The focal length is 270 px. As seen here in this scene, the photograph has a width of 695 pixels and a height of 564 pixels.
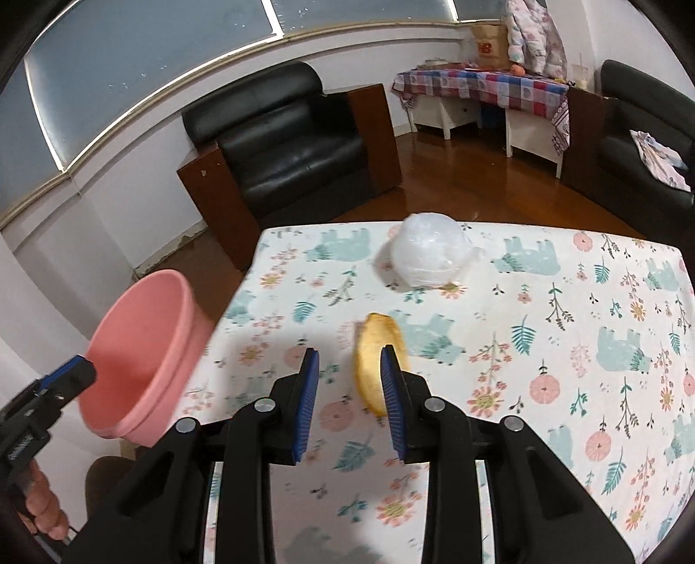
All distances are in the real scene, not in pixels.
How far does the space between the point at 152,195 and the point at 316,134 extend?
43.48 inches

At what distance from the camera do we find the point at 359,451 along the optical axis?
0.464ft

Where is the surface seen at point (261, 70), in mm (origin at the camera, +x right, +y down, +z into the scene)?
(-513, -1273, 1132)

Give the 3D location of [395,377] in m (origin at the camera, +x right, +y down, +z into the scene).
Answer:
(0.017, 0.033, 0.093)

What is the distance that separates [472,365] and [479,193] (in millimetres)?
1197

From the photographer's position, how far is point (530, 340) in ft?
0.503

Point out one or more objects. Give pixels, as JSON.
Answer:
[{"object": "table", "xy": [564, 411]}]

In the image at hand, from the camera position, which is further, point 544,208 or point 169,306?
point 544,208

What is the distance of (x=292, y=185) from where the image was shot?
981mm

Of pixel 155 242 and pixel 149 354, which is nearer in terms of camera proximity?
pixel 149 354

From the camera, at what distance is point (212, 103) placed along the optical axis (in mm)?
1061

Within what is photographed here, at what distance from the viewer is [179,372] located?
0.192m

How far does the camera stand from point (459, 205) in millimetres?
1084

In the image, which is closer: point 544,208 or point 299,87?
point 544,208

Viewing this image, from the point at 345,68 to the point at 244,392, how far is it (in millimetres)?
1949

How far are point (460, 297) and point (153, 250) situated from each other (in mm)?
1962

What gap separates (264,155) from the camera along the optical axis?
1136 mm

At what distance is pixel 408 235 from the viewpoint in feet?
0.596
